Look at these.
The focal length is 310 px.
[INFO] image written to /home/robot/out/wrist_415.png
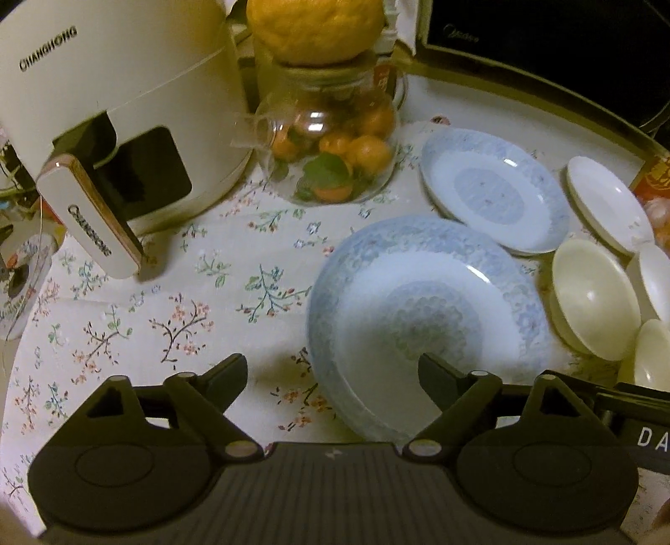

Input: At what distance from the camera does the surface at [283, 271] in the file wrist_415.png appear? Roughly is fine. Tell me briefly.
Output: Around 242 millimeters.
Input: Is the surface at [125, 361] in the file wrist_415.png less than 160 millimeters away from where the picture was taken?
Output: No.
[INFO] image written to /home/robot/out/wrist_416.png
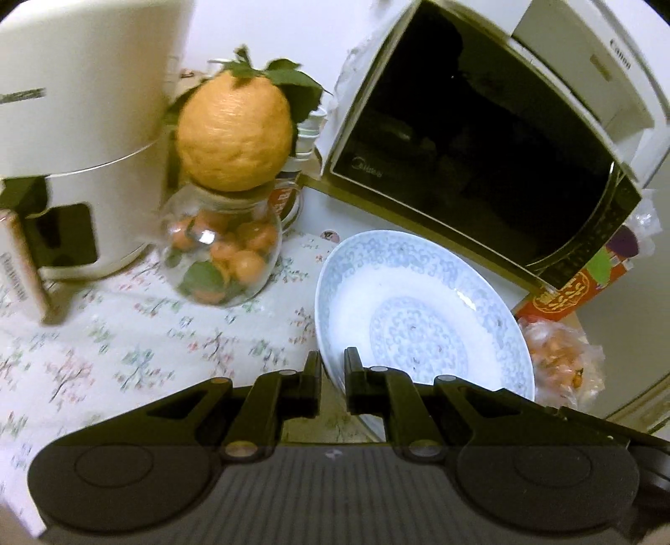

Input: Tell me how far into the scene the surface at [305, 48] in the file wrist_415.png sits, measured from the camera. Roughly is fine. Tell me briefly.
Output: It's roughly 159 millimeters from the lens.
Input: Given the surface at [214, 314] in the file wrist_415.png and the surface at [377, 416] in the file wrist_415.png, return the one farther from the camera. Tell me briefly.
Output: The surface at [214, 314] in the file wrist_415.png is deeper.
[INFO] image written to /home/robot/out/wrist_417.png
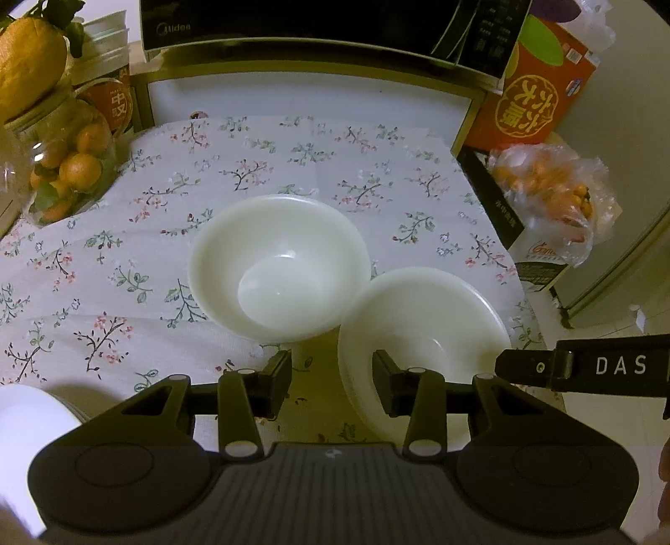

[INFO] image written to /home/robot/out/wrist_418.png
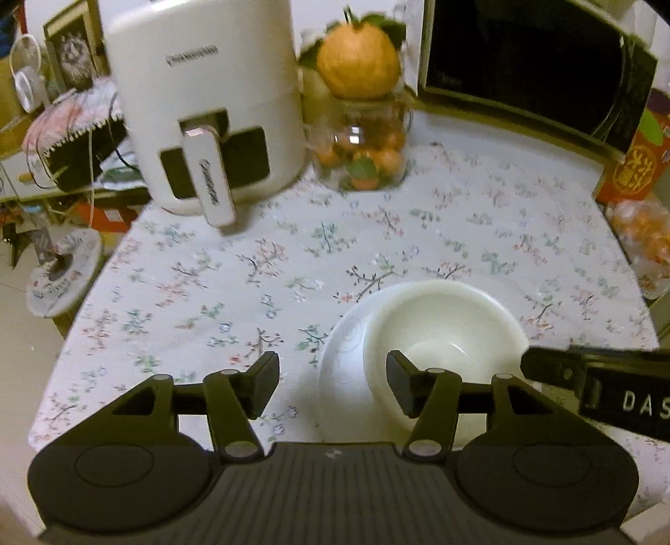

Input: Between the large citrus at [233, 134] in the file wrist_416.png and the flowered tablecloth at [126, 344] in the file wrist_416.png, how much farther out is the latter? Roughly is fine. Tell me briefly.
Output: by 51 millimeters
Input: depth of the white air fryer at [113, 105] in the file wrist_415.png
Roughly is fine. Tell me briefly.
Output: Roughly 148 millimeters.
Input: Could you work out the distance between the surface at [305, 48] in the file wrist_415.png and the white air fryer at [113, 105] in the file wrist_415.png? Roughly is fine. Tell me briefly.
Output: About 137 millimeters apart.
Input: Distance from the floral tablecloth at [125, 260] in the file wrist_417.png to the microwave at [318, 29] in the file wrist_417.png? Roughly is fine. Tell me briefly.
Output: The distance is about 300 millimeters.
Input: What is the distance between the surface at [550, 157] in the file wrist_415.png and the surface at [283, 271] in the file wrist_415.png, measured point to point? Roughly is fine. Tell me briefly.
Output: Approximately 416 millimeters.
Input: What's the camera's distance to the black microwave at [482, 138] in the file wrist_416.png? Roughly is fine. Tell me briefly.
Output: Roughly 298 millimeters from the viewpoint.
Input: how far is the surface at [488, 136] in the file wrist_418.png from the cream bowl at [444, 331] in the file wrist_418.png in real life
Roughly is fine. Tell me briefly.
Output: My estimate is 452 millimeters.
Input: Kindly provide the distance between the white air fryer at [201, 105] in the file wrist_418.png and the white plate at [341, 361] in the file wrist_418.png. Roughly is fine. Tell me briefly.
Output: That's roughly 291 millimeters.
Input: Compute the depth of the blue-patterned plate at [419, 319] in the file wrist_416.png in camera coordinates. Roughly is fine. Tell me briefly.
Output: Roughly 220 millimeters from the viewpoint.
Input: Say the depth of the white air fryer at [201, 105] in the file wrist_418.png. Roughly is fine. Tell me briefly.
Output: The white air fryer at [201, 105] in the file wrist_418.png sits about 270 millimeters away.
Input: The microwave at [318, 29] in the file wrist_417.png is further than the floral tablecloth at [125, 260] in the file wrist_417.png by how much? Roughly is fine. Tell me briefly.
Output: Something like 35 millimeters.
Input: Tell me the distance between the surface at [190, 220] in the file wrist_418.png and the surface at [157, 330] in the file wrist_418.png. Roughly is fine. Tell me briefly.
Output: Approximately 162 millimeters.
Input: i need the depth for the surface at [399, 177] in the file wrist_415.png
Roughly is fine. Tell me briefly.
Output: About 299 millimeters from the camera.
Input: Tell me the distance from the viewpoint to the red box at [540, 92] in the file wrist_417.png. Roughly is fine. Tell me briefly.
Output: Depth: 435 millimeters.
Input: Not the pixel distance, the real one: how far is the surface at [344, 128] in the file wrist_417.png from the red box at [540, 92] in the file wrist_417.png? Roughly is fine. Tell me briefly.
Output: It comes to 454 millimeters.
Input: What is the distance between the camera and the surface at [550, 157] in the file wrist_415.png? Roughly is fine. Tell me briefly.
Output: Around 348 millimeters.
